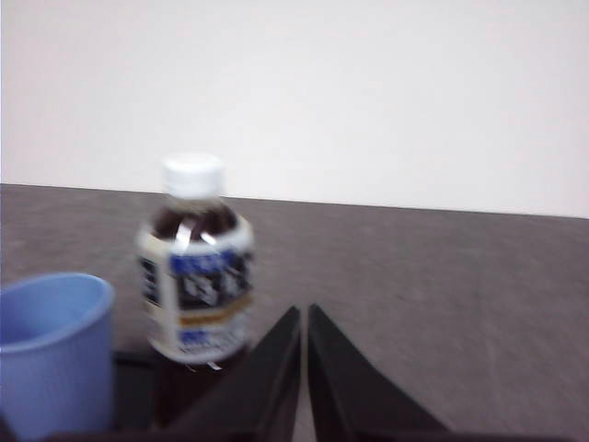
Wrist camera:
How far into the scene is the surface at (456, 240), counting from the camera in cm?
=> about 62 cm
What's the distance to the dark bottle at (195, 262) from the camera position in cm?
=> about 21 cm
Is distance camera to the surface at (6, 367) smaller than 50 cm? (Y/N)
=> Y
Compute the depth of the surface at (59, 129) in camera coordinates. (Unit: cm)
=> about 74 cm
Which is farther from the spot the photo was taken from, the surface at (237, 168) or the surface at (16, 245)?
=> the surface at (237, 168)
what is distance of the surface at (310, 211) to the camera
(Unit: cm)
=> about 71 cm
